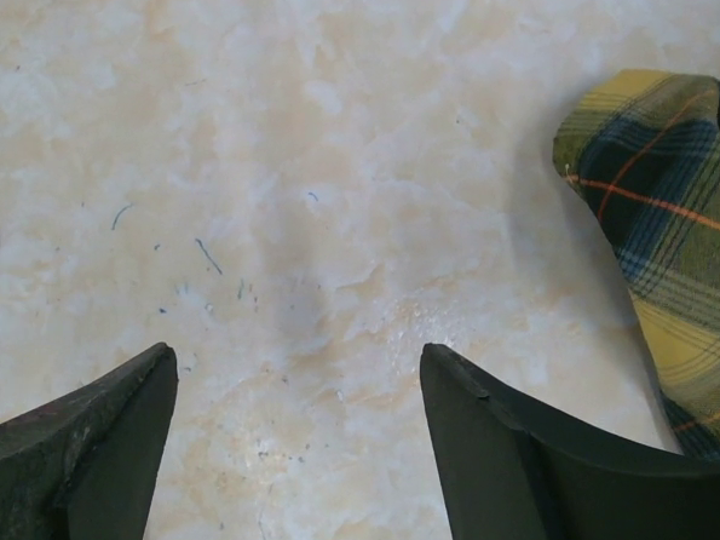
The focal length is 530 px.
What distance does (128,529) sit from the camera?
0.343 ft

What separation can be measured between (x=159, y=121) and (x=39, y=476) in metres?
0.26

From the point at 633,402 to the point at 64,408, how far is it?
0.28m

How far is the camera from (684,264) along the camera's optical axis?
0.22 metres

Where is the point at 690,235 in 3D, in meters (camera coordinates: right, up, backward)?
(0.127, 0.013, -0.213)

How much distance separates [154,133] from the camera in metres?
0.29

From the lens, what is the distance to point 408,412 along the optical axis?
0.920ft

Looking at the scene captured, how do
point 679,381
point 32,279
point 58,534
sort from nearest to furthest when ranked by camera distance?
point 58,534 → point 679,381 → point 32,279

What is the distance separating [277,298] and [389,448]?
100mm

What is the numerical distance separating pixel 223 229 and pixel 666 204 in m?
0.21

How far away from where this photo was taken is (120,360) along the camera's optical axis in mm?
274

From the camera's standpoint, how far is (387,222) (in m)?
0.29

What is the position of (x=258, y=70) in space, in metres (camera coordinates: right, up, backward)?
(-0.058, 0.114, -0.296)

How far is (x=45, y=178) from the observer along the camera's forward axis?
0.925 feet

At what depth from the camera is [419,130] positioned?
0.977 ft

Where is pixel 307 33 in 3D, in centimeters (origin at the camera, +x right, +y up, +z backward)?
(-3.0, 13.6, -30.1)

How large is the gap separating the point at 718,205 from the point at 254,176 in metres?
0.21

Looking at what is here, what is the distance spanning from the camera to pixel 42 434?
0.257 feet

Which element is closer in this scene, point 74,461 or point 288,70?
point 74,461

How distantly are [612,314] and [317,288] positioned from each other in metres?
0.16

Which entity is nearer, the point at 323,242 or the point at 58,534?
the point at 58,534

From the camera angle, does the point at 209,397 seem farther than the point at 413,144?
No

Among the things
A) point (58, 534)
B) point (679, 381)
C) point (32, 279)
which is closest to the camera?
point (58, 534)
